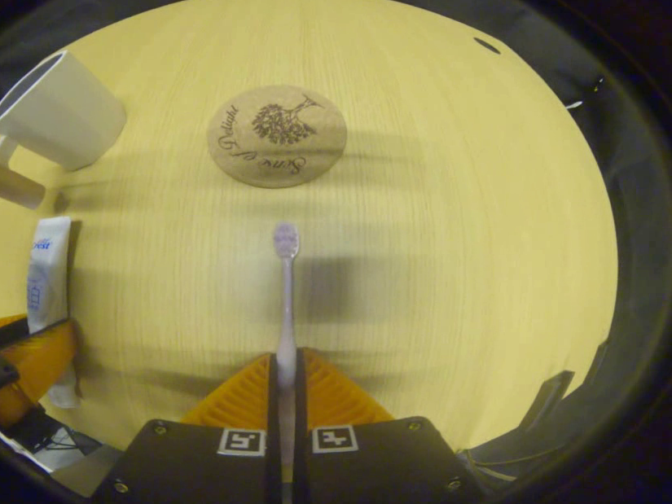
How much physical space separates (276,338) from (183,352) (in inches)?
2.32

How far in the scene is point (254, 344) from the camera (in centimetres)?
13.9

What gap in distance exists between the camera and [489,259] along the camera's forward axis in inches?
6.87

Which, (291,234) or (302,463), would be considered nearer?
(302,463)

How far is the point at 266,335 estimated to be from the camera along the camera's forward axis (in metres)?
0.141

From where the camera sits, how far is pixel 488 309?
168 millimetres

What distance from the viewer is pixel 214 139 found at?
15.4cm

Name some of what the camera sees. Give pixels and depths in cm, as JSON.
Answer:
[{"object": "toothbrush", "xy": [287, 295], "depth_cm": 14.5}]

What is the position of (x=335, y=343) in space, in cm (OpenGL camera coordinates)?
(0.1, -5.9, -14.8)

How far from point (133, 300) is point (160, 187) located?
8.6 centimetres

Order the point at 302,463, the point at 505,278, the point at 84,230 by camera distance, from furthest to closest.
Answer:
1. the point at 505,278
2. the point at 84,230
3. the point at 302,463

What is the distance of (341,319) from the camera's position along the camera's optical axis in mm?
150

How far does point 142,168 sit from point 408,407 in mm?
261

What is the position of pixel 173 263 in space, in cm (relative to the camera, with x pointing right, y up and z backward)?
(-9.5, -0.6, -13.8)

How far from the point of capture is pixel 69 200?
0.127m

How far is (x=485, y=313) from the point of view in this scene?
0.167 meters

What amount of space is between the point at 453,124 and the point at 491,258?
128mm

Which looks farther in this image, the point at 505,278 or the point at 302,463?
the point at 505,278
